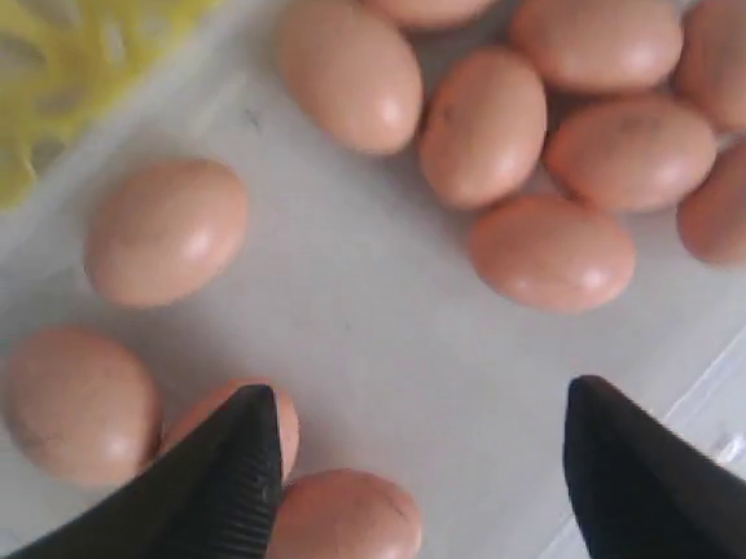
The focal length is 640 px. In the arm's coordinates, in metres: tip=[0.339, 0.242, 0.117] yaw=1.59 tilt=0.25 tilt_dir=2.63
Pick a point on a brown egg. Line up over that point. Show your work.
Brown egg: pixel (82, 397)
Spot straight below the gripper: (368, 288)
Gap right in the picture ≈ -0.092 m
Gap up in the picture ≈ -0.026 m
Picture right, in the arm's axes = (cos(yaw), sin(yaw)) = (cos(1.59), sin(1.59)) = (-0.019, 1.000)
Picture up, in the arm's axes = (-sin(yaw), cos(yaw)) = (-1.000, -0.019)
Move = gap right × picture right + gap up × picture up = -0.092 × (-0.019, 1.000) + (-0.026) × (-1.000, -0.019) = (0.028, -0.092) m
New position = tip + move = (0.339, 0.242) + (0.028, -0.092) = (0.367, 0.150) m
Length of the move = √(0.028² + (-0.092)²) = 0.096 m
Already lined up (within 0.02 m)? 0.096 ≥ 0.02, so no
